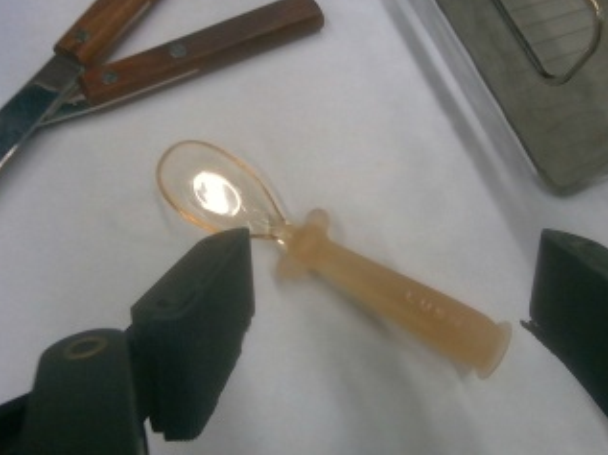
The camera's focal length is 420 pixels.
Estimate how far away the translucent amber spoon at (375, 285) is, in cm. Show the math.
Physical size ≈ 14.2 cm
Edge pixels: (161, 158), (500, 359)
Size in pixels = √((500 - 161)² + (359 - 158)²) = 394 px
Depth = focal length · physical size / size in pixels = 420 · 14.2 / 394 = 15.1 cm
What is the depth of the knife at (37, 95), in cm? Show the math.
Physical size ≈ 1.3 cm
Edge pixels: (25, 84), (52, 109)
Size in pixels = √((52 - 25)² + (109 - 84)²) = 37 px
Depth = focal length · physical size / size in pixels = 420 · 1.3 / 37 = 14.8 cm
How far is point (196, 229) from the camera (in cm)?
15.1
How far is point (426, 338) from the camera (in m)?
0.142
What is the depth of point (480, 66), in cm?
18.2
